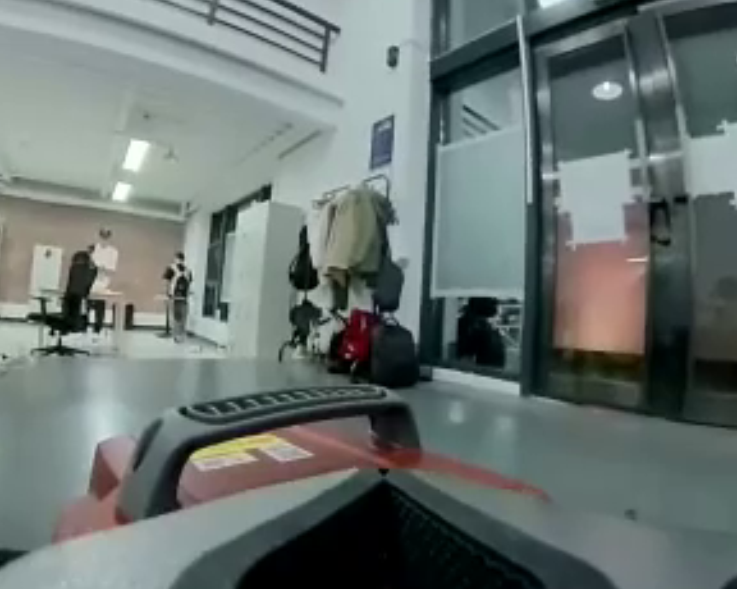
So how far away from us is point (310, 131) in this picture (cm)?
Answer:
414.6 cm from the camera.
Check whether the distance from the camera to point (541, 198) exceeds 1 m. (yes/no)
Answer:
Yes.
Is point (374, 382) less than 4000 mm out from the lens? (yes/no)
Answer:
Yes.
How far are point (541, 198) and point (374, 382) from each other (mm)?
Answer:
~1680 mm
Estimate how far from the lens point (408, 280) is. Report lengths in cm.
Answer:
Approximately 310.2 cm.
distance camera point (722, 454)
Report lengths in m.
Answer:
Somewhere near 1.132 m.
